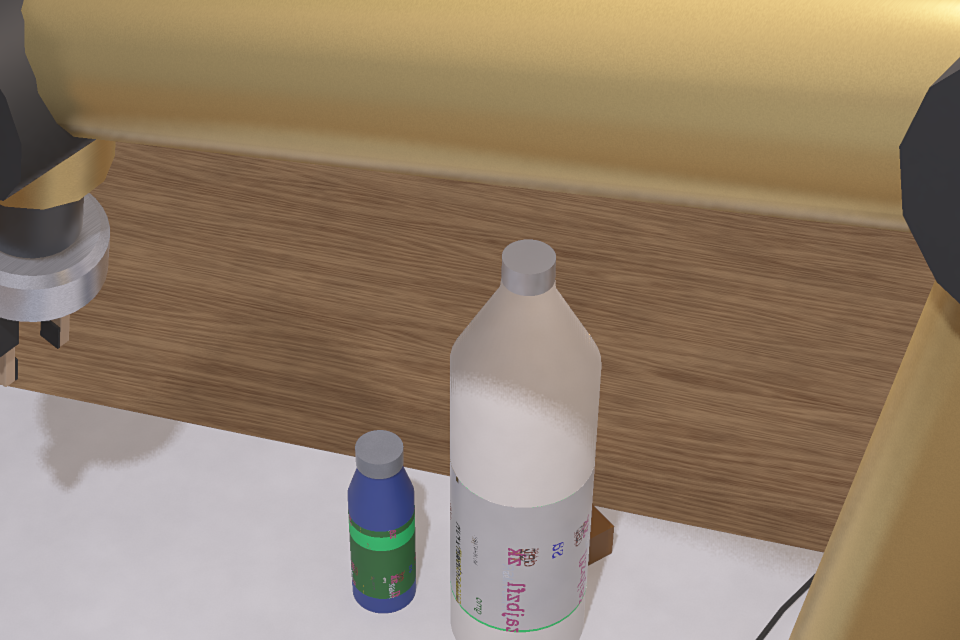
closer to camera: the spot at 813,287 or the bottle @ 522,458? Answer in JSON.
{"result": "bottle @ 522,458"}
closer to camera: the spot at 653,44 or the spot at 907,264? Answer in JSON.
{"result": "spot at 653,44"}
closer to camera: the spot at 502,528 or the spot at 609,516? Answer in JSON.
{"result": "spot at 502,528"}
closer to camera: the spot at 873,2 or the spot at 534,576? Answer in JSON.
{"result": "spot at 873,2"}
Could you work out the distance between the bottle @ 522,458 and the spot at 907,264 in centimetres? No need to be exact. Answer in JSON.
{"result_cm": 184}
Distance from the spot at 653,44 to the spot at 502,528 in centimetres? No need to be exact. Answer in JSON.
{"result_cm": 57}
